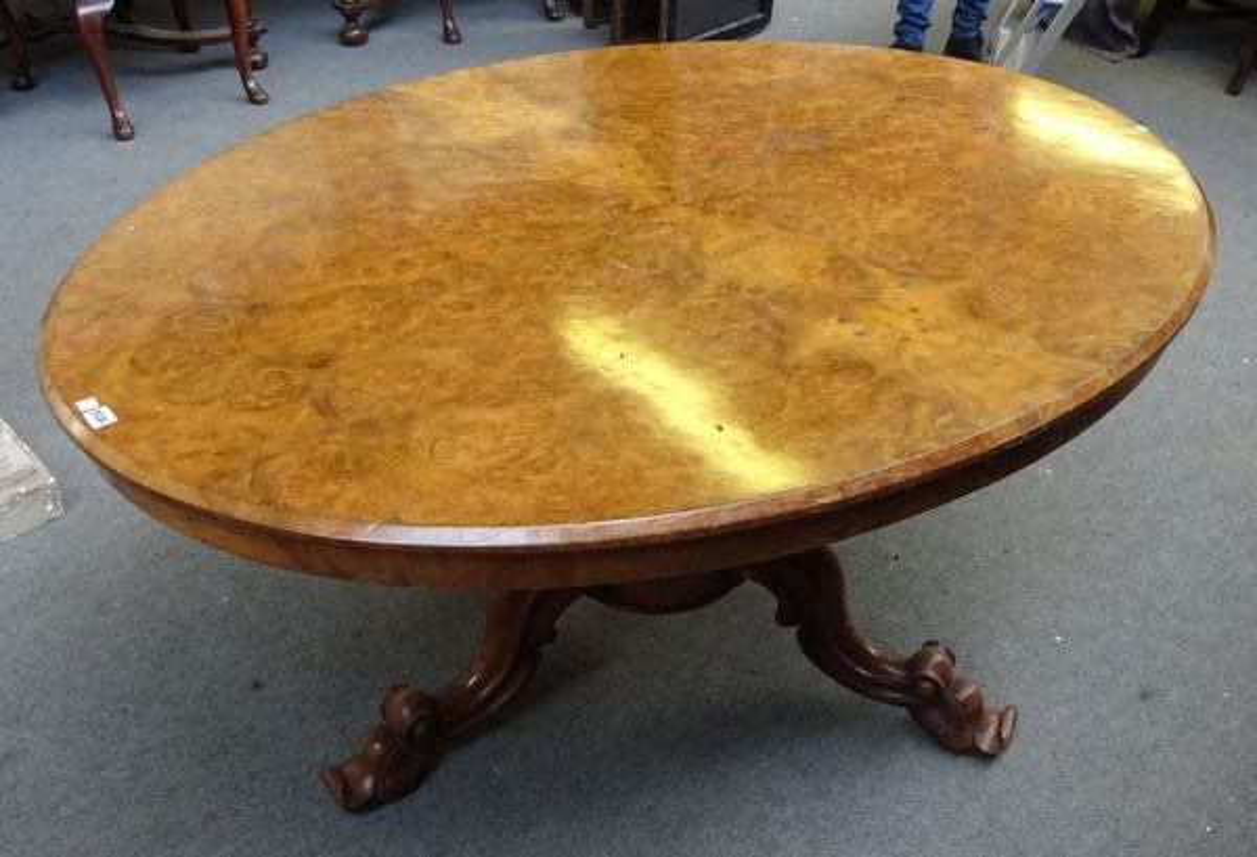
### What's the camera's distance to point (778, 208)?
Point (778, 208) sits about 77.5 in away.

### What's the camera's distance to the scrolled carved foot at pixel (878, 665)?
The scrolled carved foot at pixel (878, 665) sits about 84.4 in away.

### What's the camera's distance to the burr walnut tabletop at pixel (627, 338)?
The burr walnut tabletop at pixel (627, 338) sits about 68.6 in away.

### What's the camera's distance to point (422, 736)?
Point (422, 736) sits about 82.3 in away.

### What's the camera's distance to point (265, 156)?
Point (265, 156) sits about 82.9 in away.

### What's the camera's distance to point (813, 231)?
Point (813, 231) sits about 75.5 in away.

